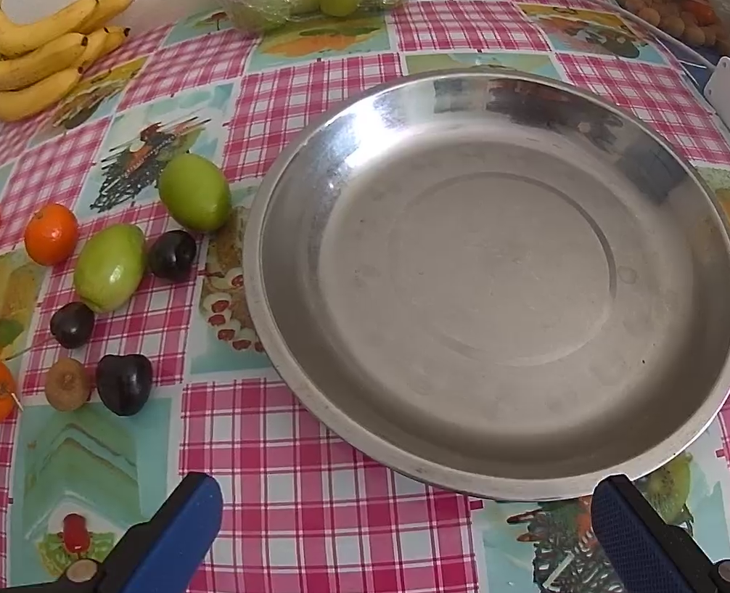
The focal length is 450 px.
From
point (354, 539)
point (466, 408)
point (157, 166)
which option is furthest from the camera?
point (157, 166)

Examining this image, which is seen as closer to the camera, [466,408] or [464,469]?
[464,469]

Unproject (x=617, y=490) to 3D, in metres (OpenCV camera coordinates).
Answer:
(0.056, 0.042, 0.081)

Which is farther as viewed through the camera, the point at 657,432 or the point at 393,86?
the point at 393,86

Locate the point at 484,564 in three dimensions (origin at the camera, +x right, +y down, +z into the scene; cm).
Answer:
(4.4, 10.0, 14.1)

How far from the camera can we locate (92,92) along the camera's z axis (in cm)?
37.0

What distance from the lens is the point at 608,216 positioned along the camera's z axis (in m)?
0.214

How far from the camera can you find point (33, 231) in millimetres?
224

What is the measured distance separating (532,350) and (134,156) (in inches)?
11.74

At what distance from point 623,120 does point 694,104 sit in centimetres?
14.3

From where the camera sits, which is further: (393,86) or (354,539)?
(393,86)

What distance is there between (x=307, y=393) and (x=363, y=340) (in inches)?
1.94

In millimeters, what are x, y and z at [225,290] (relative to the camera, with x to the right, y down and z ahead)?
(-71, -4, 219)

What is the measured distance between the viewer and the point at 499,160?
0.787ft

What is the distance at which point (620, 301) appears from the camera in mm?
189

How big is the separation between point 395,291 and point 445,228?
4.4 cm

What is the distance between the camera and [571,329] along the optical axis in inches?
7.30

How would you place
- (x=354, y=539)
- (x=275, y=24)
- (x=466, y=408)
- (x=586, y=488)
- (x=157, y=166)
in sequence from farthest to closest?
(x=275, y=24), (x=157, y=166), (x=466, y=408), (x=354, y=539), (x=586, y=488)

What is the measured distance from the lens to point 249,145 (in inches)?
10.80

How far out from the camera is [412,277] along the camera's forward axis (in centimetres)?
20.8

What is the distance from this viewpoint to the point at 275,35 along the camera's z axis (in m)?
0.355

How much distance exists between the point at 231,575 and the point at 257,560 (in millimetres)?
14

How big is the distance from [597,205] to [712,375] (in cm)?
11.5
